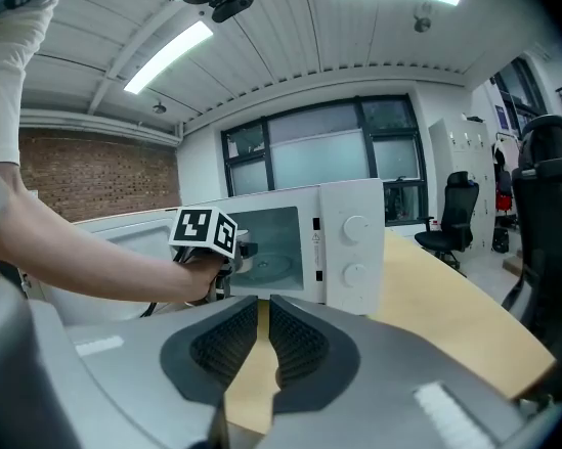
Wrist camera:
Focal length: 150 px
**What's the distance from my viewpoint to point (x=259, y=273)?**
about 0.40 metres

**How much extra distance from the camera does point (x=177, y=126) have compared with point (x=158, y=107)?**
about 0.75 metres

**Is the gap between the camera and point (x=288, y=148) smaller than 0.99 metres? Answer yes or no.**
no

**distance from camera to point (x=199, y=154)?**
about 2.22 metres

**Depth to point (x=319, y=207), please.**
about 0.27 metres

